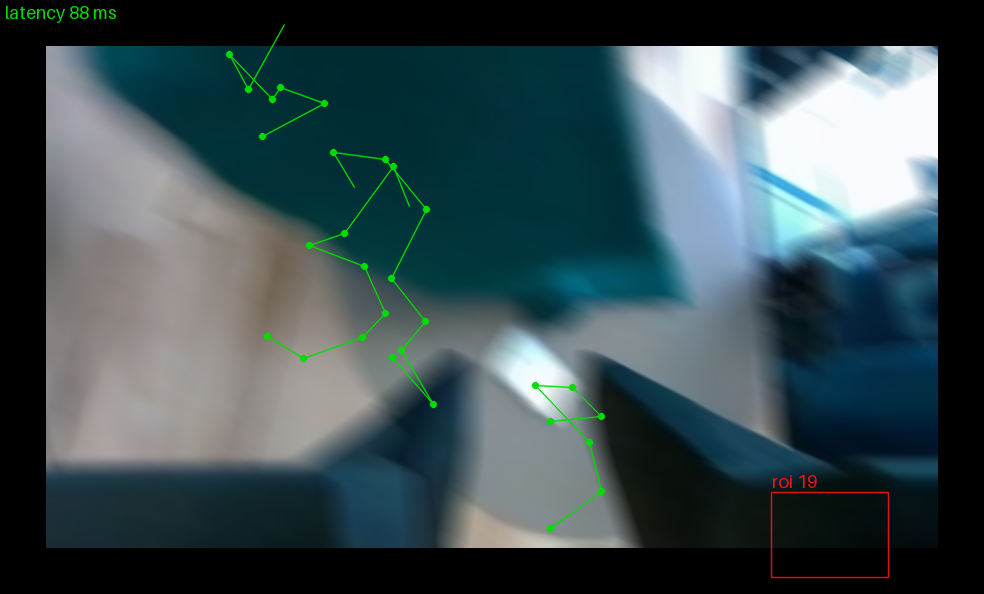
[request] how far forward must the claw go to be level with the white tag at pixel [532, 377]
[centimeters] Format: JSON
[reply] {"value_cm": 15.2}
